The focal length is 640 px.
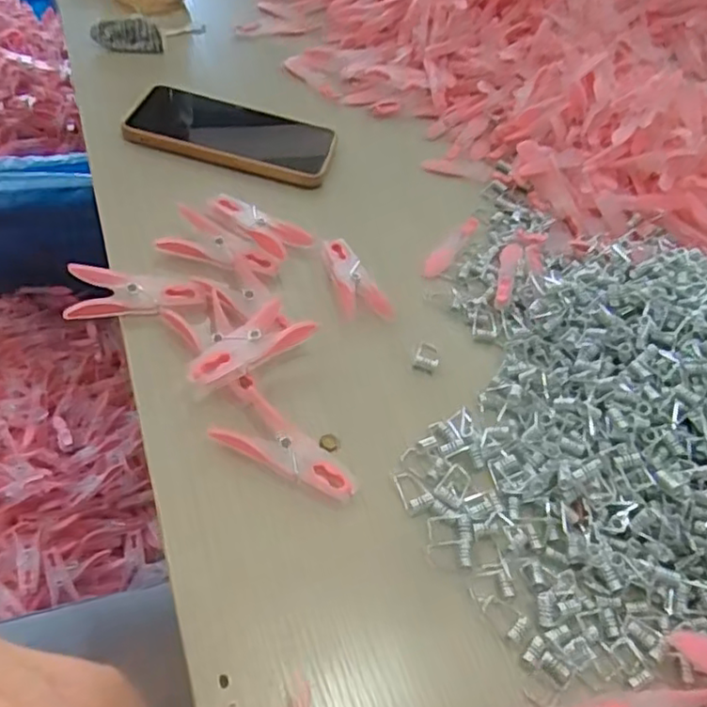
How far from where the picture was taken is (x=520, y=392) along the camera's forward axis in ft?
1.28

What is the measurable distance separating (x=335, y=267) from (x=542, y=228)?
0.577 feet

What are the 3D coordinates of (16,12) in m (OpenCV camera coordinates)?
(-0.624, -0.631, 1.187)

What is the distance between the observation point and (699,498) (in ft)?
1.10

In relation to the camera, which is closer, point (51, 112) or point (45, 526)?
point (45, 526)

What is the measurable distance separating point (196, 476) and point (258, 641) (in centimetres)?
8.7

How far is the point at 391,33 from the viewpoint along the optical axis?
2.140 feet

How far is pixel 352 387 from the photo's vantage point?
1.252ft

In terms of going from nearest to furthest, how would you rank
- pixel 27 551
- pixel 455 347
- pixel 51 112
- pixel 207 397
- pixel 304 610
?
pixel 304 610, pixel 207 397, pixel 455 347, pixel 27 551, pixel 51 112

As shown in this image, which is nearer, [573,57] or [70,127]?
[573,57]

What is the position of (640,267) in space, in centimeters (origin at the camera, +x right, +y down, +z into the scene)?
(19.5, -5.8, 43.4)

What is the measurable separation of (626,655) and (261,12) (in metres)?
0.65

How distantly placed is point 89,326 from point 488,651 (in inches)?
33.32

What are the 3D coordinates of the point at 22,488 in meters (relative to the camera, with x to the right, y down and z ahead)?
(-0.376, 0.153, 0.728)

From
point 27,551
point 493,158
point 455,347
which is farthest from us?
point 27,551

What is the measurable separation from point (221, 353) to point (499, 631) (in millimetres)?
199

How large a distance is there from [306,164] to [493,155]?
17.1cm

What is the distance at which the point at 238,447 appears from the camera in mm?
333

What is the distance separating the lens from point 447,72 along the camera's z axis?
0.61 m

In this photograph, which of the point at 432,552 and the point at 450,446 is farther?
the point at 450,446

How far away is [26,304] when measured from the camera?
101.6 cm

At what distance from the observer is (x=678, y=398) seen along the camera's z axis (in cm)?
36.4

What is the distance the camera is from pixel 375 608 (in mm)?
302
